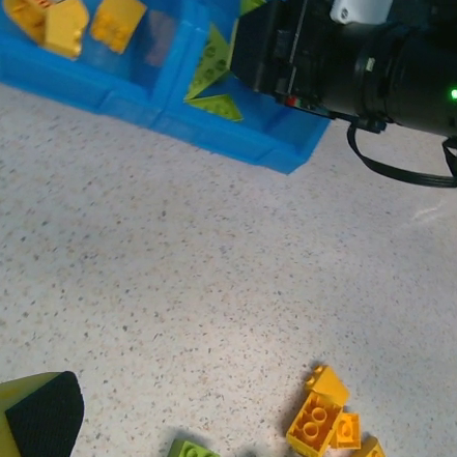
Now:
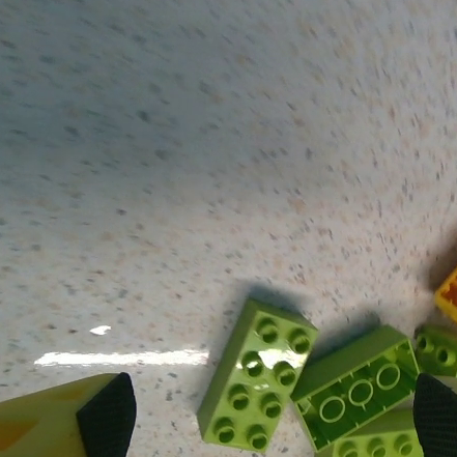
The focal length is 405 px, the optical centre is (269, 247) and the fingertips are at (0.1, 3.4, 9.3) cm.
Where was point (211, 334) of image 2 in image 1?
out of view
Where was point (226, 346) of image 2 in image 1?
out of view
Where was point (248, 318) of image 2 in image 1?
[178, 447]
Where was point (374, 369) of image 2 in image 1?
out of view
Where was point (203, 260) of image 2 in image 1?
[149, 413]
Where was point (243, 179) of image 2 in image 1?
[174, 363]
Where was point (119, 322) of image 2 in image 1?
out of view
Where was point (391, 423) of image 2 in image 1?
out of view
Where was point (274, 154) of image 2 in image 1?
[191, 350]
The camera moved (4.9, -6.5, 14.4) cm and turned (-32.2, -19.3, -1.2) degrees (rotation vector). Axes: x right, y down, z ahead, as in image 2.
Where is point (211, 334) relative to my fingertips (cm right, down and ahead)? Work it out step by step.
Match in image 1: out of view, so can't triangulate
Estimated depth ≈ 18.7 cm
Right of the camera = (x − centre x) × depth ÷ focal length = (211 − 269) × 18.7 ÷ 405 = -2.7 cm
Down from the camera = (y − centre y) × depth ÷ focal length = (334 − 247) × 18.7 ÷ 405 = 4.0 cm
From the fingertips = (right, down, depth) − fingertips = (-2.7, 4.0, 18.7) − (0.1, 3.4, 9.3) = (-2.8, 0.6, 9.4) cm
Between the fingers? no
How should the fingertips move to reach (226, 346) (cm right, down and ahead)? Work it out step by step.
Match in image 1: out of view, so can't triangulate
Estimated depth ≈ 18.9 cm
Right of the camera = (x − centre x) × depth ÷ focal length = (226 − 269) × 18.9 ÷ 405 = -2.0 cm
Down from the camera = (y − centre y) × depth ÷ focal length = (346 − 247) × 18.9 ÷ 405 = 4.6 cm
From the fingertips = (right, down, depth) − fingertips = (-2.0, 4.6, 18.9) − (0.1, 3.4, 9.3) = (-2.1, 1.2, 9.6) cm
Between the fingers? no
